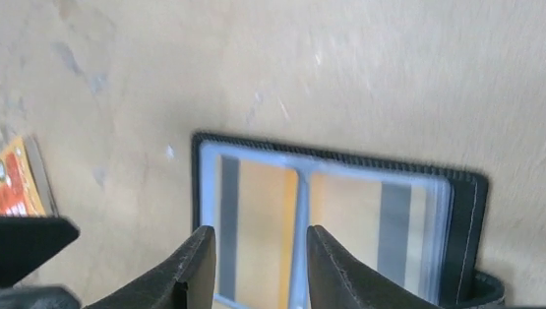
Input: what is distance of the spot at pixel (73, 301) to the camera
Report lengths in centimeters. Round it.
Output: 16 centimeters.
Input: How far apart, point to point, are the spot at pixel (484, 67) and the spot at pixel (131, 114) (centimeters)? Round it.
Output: 22 centimeters.
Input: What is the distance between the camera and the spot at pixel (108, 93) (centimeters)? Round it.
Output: 30 centimeters.
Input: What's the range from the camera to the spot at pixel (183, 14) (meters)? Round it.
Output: 0.25 meters.
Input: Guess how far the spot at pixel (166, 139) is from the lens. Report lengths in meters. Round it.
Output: 0.27 meters.
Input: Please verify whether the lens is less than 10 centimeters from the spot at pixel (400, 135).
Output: No.
